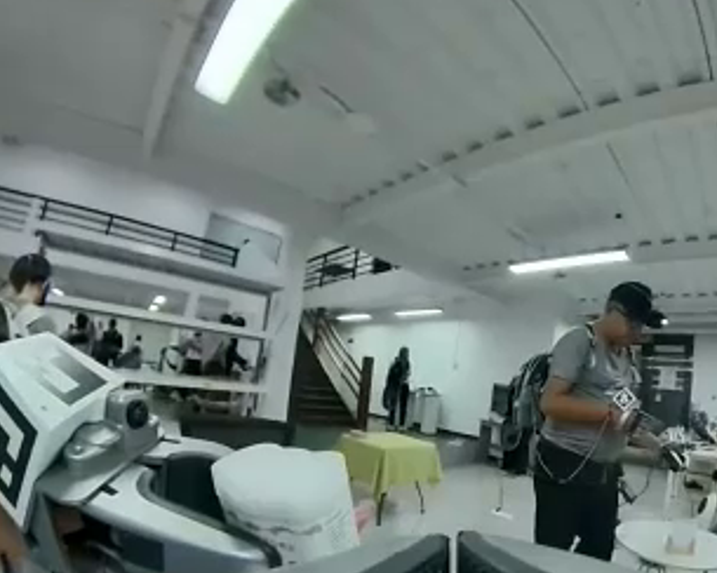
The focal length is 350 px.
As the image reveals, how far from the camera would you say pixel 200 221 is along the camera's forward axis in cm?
930.4

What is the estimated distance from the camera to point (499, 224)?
12.235 ft

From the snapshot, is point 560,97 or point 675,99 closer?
point 675,99

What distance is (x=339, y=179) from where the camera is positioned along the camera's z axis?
355.6 cm

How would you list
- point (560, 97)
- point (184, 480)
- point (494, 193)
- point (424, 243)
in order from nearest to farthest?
1. point (184, 480)
2. point (560, 97)
3. point (494, 193)
4. point (424, 243)

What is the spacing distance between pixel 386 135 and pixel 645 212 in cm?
241.5

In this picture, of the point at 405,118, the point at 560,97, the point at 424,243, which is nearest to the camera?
the point at 560,97

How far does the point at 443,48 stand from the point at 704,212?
267.4cm

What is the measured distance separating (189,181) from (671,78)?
379.0cm

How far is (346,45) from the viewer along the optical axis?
201.8 centimetres

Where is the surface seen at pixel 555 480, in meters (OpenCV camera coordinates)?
(0.784, 0.783, 1.156)

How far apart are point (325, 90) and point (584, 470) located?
2.47 m

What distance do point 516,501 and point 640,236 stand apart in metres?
3.32

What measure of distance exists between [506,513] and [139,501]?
391.9cm

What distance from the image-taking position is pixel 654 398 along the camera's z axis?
446.3 centimetres

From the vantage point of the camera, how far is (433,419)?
18.189ft

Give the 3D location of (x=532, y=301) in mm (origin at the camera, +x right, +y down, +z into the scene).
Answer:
(2532, 163, 4848)

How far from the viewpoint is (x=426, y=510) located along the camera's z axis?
119.03 inches

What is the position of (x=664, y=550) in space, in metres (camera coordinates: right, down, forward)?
(1.062, 0.930, 0.741)

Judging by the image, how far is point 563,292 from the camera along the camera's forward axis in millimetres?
4576

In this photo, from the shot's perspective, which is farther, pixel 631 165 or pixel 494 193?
pixel 494 193

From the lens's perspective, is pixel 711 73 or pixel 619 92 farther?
pixel 619 92

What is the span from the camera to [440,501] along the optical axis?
3.29m
